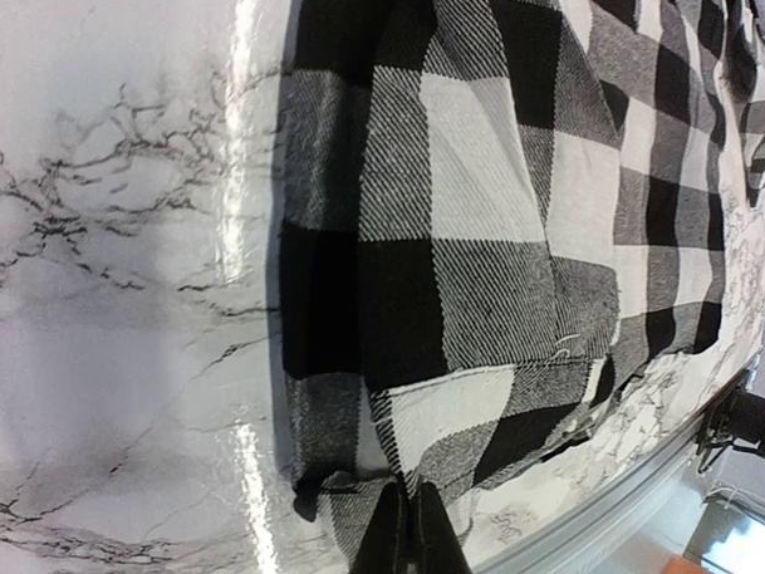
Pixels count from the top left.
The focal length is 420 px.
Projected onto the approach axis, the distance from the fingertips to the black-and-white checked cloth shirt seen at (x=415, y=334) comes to 1.7cm.
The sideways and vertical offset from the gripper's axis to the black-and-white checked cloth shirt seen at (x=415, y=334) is 0.1cm right and 3.7cm up.
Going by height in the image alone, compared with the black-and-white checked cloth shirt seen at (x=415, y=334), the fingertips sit lower.
